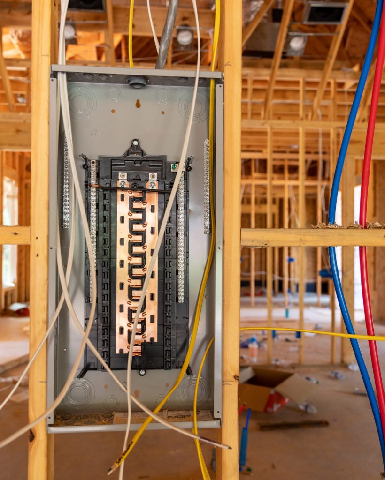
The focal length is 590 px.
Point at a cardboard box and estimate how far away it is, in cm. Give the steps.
Location: (272, 388)
Opposite edges: (238, 386), (313, 390)
Apparent size = √((313 − 238)² + (390 − 386)²) = 75 px
Physical size ≈ 56.2 cm
Distance from the camera = focal length × physical size ÷ apparent size = 590 × 56.2 ÷ 75 = 442.1 cm
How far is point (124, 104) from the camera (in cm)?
241.5
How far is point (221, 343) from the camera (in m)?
2.317
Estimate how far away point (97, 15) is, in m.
5.319
